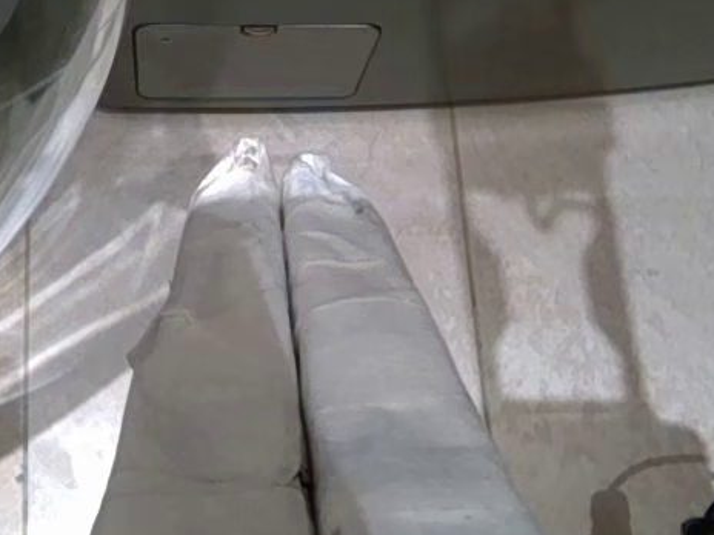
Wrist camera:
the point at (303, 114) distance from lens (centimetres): 79.4
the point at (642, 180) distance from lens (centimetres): 83.3
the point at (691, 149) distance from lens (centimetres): 84.7
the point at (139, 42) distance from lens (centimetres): 65.2
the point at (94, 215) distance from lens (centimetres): 74.3
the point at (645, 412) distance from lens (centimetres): 78.2
